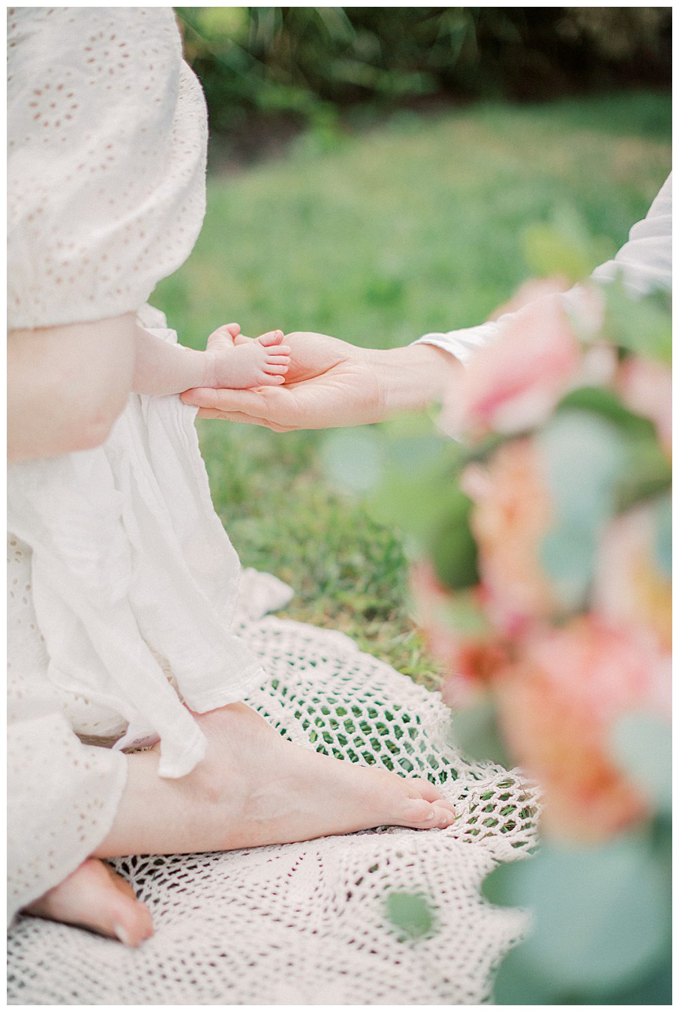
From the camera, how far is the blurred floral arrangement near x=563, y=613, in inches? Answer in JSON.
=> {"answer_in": 24.6}
